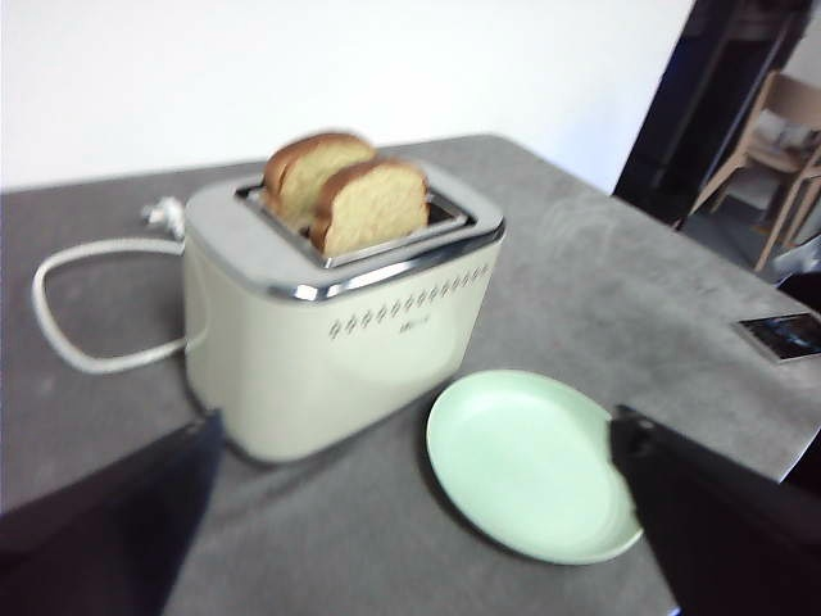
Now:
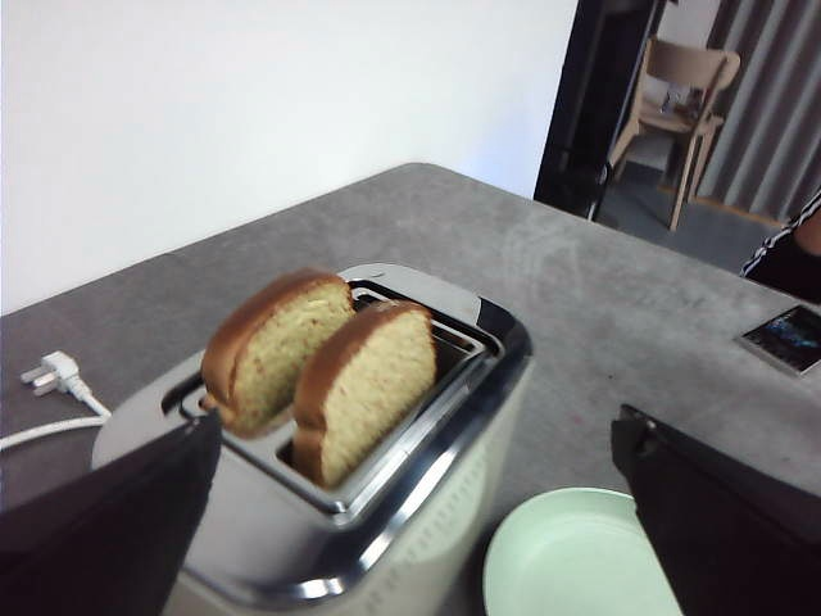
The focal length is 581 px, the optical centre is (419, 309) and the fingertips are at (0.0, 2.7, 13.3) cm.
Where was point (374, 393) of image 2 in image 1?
[372, 216]
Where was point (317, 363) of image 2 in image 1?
[335, 177]
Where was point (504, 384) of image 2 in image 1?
[467, 244]
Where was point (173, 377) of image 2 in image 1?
[245, 181]
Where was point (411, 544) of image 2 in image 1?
[368, 307]
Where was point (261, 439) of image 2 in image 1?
[291, 222]
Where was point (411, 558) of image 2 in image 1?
[367, 317]
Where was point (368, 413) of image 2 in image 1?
[365, 229]
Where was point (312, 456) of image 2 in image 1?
[320, 236]
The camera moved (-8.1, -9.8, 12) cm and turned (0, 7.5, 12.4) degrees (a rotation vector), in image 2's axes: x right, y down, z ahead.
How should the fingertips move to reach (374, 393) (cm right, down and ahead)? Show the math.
Match in image 1: (372, 216)
Lens distortion: small
Without the rotation = (372, 216) rotated by (0, -7.5, -12.4) degrees = (275, 235)
Disparity in y = 235 − 393 = -158 px
Pixels from centre = 235 − 309 = -74 px
Depth = (focal length × move down − pixels from centre × move ahead) ÷ disparity = (581 × (-9.8) − (-74) × 12) ÷ (-158) = (-5693.8 − (-888)) ÷ (-158) = -4805.8 ÷ (-158) = 30.4 cm
Right of the camera = (x − centre x) × depth ÷ focal length = (374 − 419) × 30.4 ÷ 581 = -2.4 cm
Down from the camera = (y − centre y) × depth ÷ focal length = (393 − 309) × 30.4 ÷ 581 = 4.4 cm
Offset = (right, down, depth) − fingertips = (-2.4, 4.4, 30.4) − (0.0, 2.7, 13.3) = (-2.4, 1.7, 17.1) cm
Between the fingers? no
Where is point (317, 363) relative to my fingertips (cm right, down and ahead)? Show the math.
Match in image 1: (335, 177)
Lens distortion: small
Without the rotation = (335, 177) rotated by (0, -7.5, -12.4) degrees = (228, 203)
Disparity in y = 203 − 363 = -160 px
Pixels from centre = 203 − 309 = -106 px
Depth = (focal length × move down − pixels from centre × move ahead) ÷ disparity = (581 × (-9.8) − (-106) × 12) ÷ (-160) = (-5693.8 − (-1272)) ÷ (-160) = -4421.8 ÷ (-160) = 27.6 cm
Right of the camera = (x − centre x) × depth ÷ focal length = (317 − 419) × 27.6 ÷ 581 = -4.8 cm
Down from the camera = (y − centre y) × depth ÷ focal length = (363 − 309) × 27.6 ÷ 581 = 2.6 cm
Offset = (right, down, depth) − fingertips = (-4.8, 2.6, 27.6) − (0.0, 2.7, 13.3) = (-4.8, -0.1, 14.3) cm
Between the fingers? no
